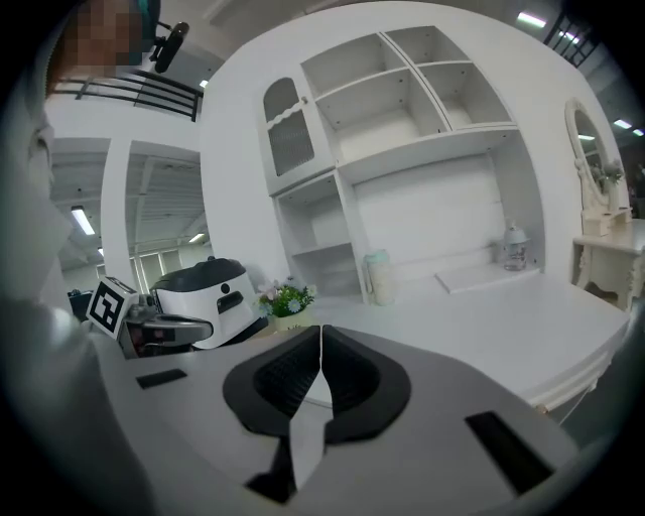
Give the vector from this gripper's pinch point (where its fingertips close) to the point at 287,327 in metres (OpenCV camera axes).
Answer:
(-0.098, 0.160, 0.316)

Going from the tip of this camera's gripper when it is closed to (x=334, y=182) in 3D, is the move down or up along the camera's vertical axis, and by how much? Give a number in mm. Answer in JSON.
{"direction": "up", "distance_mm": 340}

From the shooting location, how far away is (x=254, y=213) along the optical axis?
98.8cm

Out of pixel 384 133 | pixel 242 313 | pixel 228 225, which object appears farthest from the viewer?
pixel 228 225

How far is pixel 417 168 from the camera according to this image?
0.559 m

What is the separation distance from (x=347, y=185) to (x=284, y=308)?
0.506 m

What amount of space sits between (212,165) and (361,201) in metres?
1.483

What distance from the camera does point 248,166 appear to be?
95.2cm

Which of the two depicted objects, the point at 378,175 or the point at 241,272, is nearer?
the point at 378,175

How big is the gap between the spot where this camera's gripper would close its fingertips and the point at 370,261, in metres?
0.420

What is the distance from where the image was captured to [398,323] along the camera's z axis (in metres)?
0.383

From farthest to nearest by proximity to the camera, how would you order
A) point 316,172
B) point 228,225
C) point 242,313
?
point 228,225
point 242,313
point 316,172

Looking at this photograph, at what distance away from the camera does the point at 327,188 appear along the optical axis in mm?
627

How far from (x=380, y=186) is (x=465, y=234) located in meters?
0.439

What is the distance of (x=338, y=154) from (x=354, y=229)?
321 mm

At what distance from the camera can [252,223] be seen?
101.3cm

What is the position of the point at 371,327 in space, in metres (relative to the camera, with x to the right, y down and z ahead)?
(0.138, 0.206, 0.404)

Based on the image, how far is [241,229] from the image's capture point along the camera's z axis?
3.538ft

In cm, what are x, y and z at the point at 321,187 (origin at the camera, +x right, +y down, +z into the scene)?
(-0.5, -27.9, 60.0)

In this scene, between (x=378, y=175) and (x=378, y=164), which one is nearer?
(x=378, y=164)

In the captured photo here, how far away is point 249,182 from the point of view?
0.969 metres

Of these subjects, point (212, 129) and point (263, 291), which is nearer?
point (263, 291)

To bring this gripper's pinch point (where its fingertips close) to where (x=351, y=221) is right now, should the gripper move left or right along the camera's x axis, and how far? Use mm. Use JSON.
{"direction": "right", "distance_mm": 102}

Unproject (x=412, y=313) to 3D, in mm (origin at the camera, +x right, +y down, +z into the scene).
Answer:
(267, 175, 401)

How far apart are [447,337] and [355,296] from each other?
15.75 inches

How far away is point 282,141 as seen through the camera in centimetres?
53.4

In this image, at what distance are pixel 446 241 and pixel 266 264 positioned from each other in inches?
41.15
